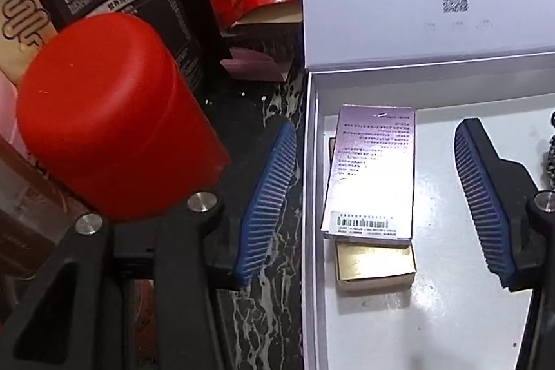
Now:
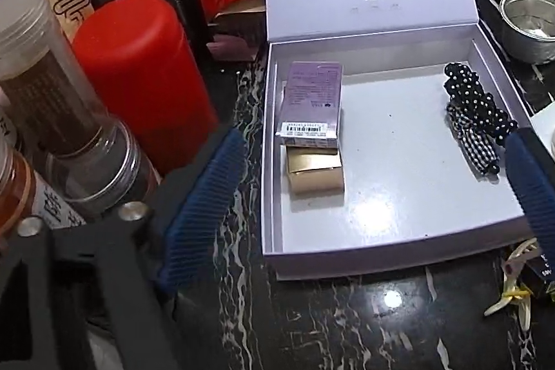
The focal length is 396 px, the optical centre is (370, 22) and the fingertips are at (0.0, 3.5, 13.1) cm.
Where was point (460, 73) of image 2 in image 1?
out of view
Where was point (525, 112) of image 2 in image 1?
out of view
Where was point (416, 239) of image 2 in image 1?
out of view
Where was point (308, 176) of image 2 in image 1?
[366, 282]
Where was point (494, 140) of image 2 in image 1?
out of view
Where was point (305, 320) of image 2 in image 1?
out of view
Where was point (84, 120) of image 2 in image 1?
[29, 242]
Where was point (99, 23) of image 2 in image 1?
[52, 66]
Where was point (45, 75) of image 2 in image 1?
out of view
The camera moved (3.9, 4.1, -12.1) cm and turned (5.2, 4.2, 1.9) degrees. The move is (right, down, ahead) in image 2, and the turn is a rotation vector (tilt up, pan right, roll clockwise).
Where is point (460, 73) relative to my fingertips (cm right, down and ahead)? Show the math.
Same point in image 1: out of view, so can't triangulate
Depth by eye ≈ 35.5 cm
Right of the camera ≈ 8.3 cm
Down from the camera ≈ 4.7 cm
Offset = (right, down, depth) - fingertips = (8.3, 4.7, 35.5) - (0.0, 3.5, 13.1) = (8.3, 1.2, 22.4) cm
Between the fingers? no
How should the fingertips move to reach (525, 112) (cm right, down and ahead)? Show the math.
Same point in image 1: out of view, so can't triangulate
Depth by eye ≈ 31.7 cm
Right of the camera ≈ 13.3 cm
Down from the camera ≈ 7.8 cm
Offset = (right, down, depth) - fingertips = (13.3, 7.8, 31.7) - (0.0, 3.5, 13.1) = (13.3, 4.3, 18.6) cm
Between the fingers? no
